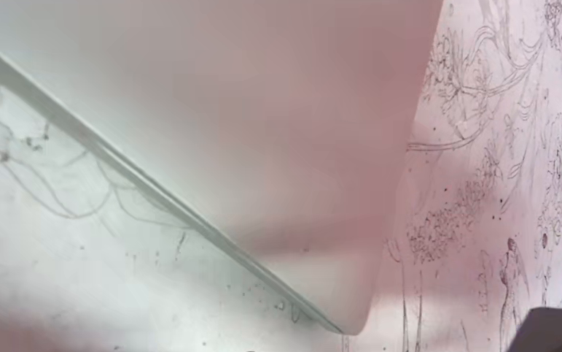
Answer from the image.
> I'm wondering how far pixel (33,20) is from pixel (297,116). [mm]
82
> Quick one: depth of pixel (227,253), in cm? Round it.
13
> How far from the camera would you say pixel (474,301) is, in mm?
318
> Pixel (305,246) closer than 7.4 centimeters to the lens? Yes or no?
no
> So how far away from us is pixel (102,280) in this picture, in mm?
97
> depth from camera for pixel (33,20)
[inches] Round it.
3
